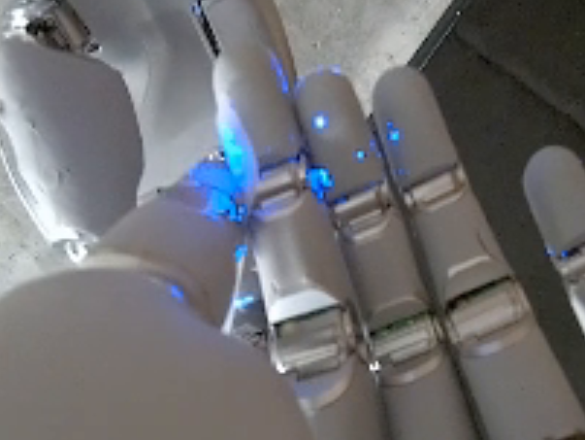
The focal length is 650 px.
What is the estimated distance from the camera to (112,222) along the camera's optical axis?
0.217 m

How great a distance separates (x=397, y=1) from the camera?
93.5 cm

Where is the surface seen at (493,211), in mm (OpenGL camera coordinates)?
(224, 6, -708)

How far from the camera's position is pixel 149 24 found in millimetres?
240

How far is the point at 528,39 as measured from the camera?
789mm

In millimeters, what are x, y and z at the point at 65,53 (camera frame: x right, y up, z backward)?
(-70, 45, -221)

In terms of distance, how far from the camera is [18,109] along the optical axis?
0.211m

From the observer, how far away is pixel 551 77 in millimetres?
732

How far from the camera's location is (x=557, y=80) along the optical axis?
724 millimetres

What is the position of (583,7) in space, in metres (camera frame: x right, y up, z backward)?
(0.328, 0.213, -0.743)

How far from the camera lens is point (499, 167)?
73.0cm

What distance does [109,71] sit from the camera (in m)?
0.226
